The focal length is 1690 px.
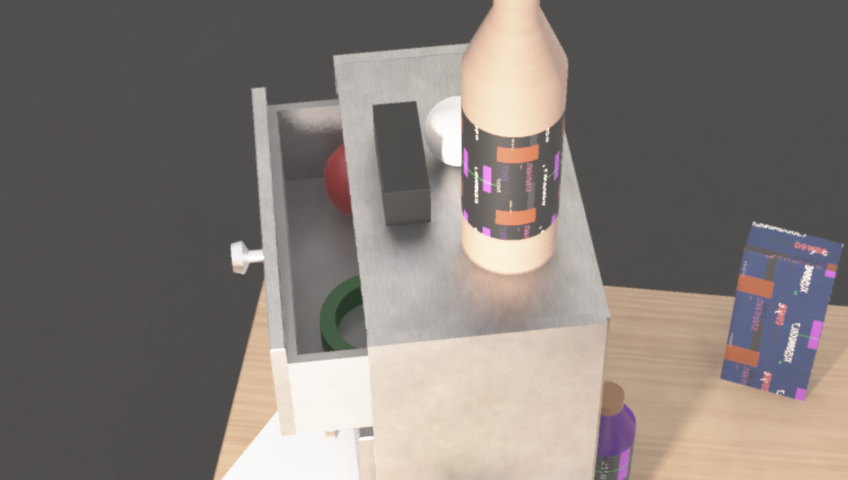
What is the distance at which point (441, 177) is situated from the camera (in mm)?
1392

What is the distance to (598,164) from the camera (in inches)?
114.86

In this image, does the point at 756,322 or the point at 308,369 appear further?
the point at 756,322

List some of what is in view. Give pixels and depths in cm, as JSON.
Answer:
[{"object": "block", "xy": [401, 163], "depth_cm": 134.9}]

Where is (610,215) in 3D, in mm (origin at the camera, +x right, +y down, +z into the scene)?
(312, -41, 2837)

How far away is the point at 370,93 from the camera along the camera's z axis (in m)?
1.46

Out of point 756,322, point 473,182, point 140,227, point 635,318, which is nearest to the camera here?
point 473,182

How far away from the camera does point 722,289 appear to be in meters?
2.72

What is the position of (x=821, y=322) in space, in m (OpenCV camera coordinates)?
(0.381, 0.079, 1.624)

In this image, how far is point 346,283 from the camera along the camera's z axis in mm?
1448

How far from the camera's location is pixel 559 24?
10.383 ft

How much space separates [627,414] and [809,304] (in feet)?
0.69

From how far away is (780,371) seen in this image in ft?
5.56

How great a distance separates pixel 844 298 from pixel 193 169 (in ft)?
3.65

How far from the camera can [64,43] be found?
3.15m

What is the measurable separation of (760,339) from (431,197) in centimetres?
45.9

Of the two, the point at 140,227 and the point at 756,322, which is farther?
the point at 140,227

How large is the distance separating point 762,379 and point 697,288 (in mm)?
1019
